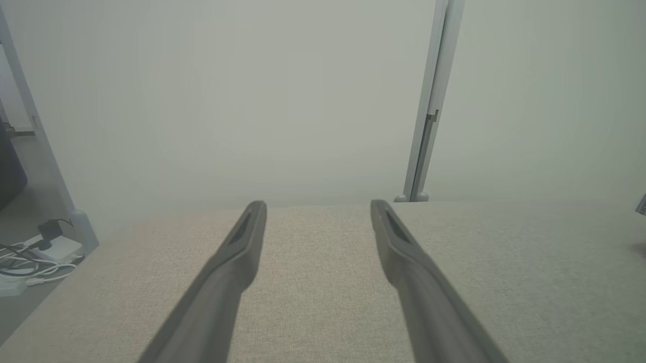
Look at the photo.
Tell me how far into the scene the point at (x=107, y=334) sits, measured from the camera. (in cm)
It's 25.6 cm away.

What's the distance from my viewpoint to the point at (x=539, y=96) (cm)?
About 77.9 cm.

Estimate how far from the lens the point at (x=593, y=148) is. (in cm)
It's about 86.9 cm away.

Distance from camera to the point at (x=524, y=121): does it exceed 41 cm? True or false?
true

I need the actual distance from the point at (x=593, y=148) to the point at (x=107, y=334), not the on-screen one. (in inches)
52.8 in

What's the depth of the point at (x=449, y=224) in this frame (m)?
Depth: 0.451 m.

